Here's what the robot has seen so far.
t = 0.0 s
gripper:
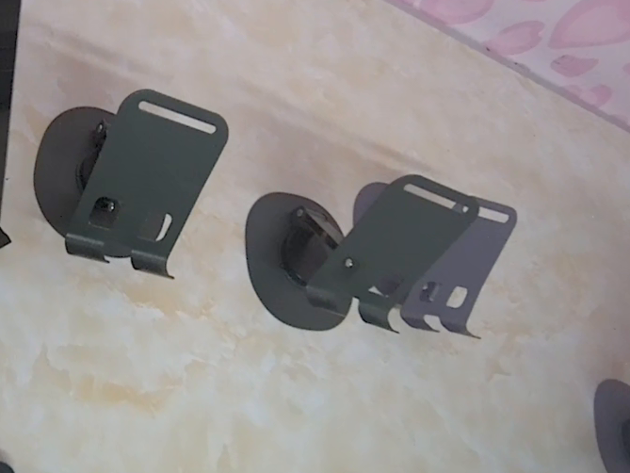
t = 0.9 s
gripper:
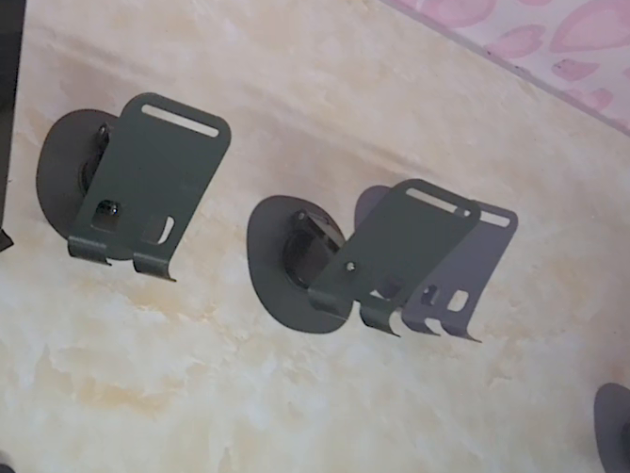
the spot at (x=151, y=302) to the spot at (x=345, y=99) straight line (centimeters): 23.3
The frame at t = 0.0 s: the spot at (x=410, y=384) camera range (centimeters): 45.5
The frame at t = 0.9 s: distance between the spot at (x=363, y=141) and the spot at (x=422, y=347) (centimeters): 14.0
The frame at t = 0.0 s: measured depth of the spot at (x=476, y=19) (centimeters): 65.5
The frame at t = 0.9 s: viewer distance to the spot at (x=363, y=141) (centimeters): 50.0
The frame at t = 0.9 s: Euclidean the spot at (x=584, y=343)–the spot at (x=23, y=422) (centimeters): 45.4
